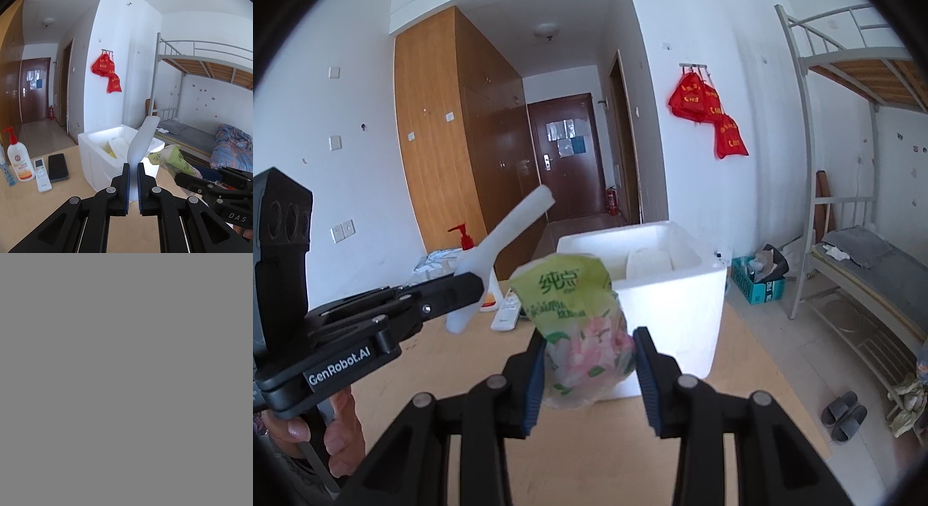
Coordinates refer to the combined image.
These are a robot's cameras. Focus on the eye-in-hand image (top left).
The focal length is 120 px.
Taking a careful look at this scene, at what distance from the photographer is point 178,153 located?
0.446 ft

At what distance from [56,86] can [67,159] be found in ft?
10.23

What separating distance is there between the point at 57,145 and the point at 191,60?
8.188 feet

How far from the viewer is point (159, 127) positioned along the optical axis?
1.68m

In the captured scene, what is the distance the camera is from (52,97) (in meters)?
3.32

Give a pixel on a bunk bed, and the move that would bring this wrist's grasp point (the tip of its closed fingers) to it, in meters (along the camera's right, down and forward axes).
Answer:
[200, 136], offset (1.127, 0.093, 1.463)

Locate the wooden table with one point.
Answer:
(15, 204)

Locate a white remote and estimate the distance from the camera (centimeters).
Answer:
(42,173), 32.2 centimeters

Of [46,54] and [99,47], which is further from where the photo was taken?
[46,54]

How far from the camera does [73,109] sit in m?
1.89

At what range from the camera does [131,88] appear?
207.4 centimetres

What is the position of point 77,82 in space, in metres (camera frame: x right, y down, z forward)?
(-0.748, -0.677, 1.647)

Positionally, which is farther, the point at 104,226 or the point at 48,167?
the point at 48,167

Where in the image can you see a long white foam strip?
(141, 140)

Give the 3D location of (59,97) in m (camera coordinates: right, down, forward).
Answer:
(-1.651, -0.727, 2.578)

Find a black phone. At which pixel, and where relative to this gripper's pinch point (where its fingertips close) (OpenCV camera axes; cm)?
[58,167], offset (-26.6, 10.4, 25.2)

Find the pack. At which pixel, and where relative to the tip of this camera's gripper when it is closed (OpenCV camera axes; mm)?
(171, 157), offset (46, -8, 4)

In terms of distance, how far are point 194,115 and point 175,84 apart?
2.421 ft

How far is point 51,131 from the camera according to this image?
2.51 m

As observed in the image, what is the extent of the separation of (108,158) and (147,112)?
2.42 m

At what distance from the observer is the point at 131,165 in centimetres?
11.4

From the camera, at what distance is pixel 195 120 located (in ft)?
6.56

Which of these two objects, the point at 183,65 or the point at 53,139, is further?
the point at 53,139
